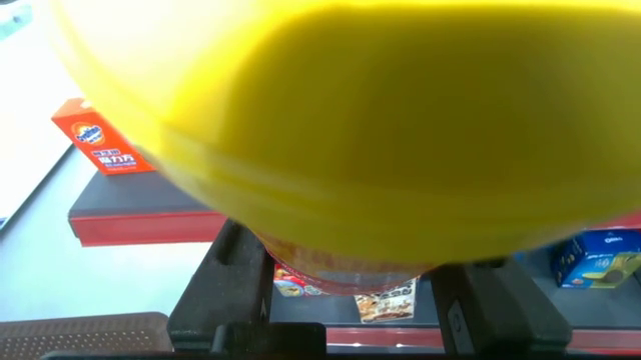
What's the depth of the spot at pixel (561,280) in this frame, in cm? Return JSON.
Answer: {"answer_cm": 60.8}
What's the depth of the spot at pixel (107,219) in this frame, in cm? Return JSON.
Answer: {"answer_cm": 38.4}
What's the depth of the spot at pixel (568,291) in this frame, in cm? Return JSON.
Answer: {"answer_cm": 60.9}
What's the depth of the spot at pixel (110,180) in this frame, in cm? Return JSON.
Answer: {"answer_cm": 42.9}
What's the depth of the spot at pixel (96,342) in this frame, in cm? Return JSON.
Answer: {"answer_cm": 35.9}
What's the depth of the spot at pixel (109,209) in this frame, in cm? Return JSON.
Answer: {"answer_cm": 39.2}
